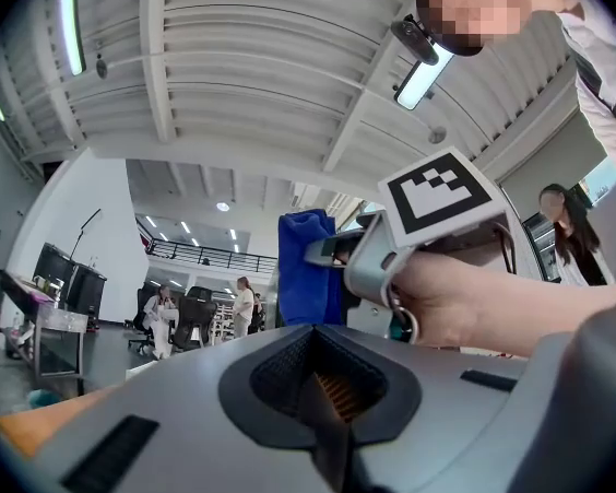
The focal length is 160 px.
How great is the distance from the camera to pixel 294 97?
4.069ft

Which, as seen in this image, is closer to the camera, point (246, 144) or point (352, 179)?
point (246, 144)

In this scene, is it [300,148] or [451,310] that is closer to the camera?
[451,310]

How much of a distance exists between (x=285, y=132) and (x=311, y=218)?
6.188 ft

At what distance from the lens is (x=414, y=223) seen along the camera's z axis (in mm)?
98

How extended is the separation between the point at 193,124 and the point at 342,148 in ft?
5.563

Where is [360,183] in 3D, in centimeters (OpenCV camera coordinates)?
(68.7, -82.9, 200.1)

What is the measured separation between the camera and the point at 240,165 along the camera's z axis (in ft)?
5.552

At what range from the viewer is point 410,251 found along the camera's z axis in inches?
3.81

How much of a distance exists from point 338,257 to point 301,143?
198.7cm

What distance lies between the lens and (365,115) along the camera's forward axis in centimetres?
136.5

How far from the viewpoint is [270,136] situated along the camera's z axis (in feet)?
5.353

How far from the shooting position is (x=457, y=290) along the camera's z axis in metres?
0.090

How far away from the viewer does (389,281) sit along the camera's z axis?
0.101 metres

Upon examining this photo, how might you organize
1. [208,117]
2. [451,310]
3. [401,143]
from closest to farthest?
[451,310] → [208,117] → [401,143]

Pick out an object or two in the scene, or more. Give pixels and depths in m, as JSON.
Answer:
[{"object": "cloth", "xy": [309, 269], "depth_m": 0.179}]

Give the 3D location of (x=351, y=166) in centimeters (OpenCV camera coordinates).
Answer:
(56.5, -105.6, 200.1)

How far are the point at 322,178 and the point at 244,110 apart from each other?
3.759 feet
